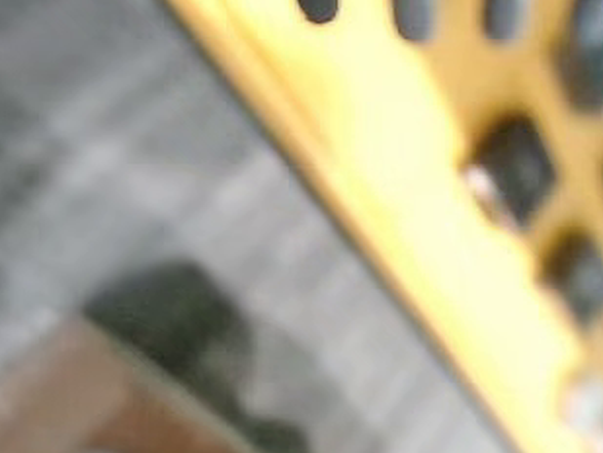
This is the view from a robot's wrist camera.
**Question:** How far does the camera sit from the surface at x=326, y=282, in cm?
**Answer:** ~78.3 centimeters

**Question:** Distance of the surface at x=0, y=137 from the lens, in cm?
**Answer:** ~56.4 centimeters

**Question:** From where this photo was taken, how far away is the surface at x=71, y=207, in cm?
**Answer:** ~60.5 centimeters

